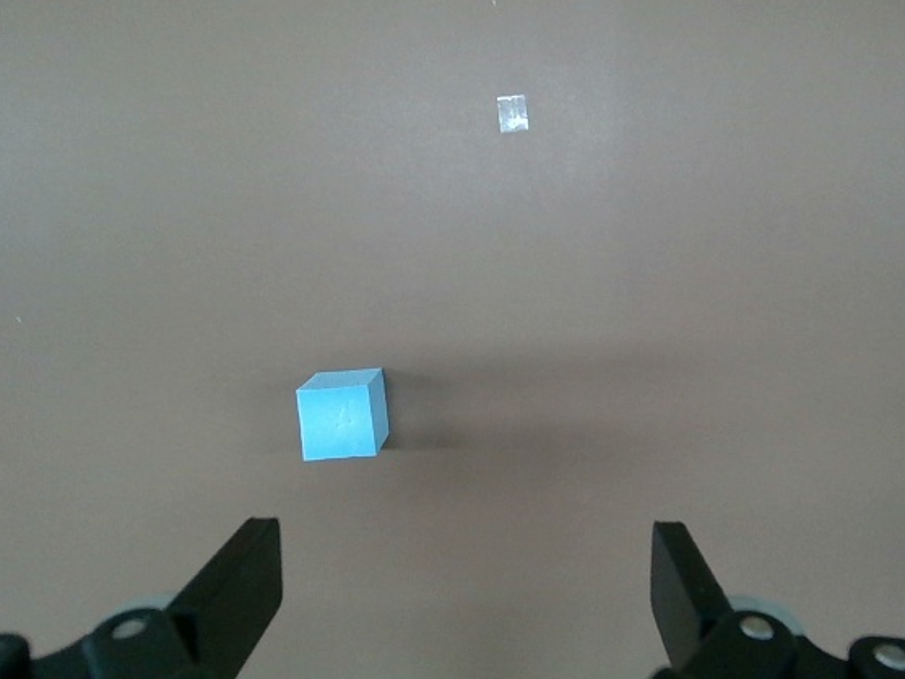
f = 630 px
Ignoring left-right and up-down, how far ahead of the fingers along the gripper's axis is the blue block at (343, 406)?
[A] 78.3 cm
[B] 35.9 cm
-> B
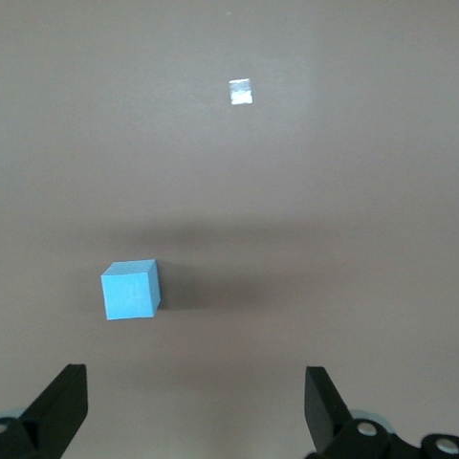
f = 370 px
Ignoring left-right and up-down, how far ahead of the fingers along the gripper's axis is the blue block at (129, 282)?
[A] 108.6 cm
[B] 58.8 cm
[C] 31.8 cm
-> C
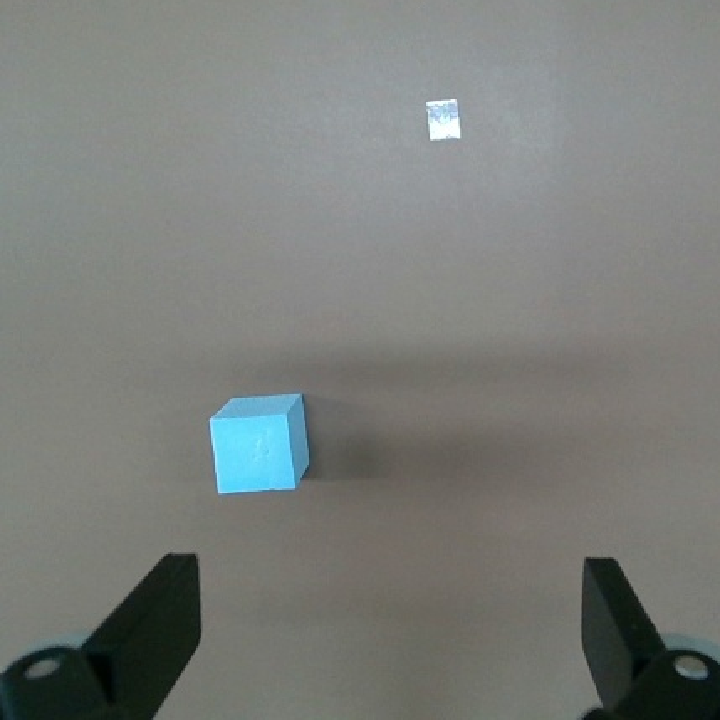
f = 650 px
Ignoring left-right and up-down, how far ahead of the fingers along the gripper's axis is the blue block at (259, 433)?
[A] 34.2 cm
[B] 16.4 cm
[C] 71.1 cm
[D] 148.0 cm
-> A
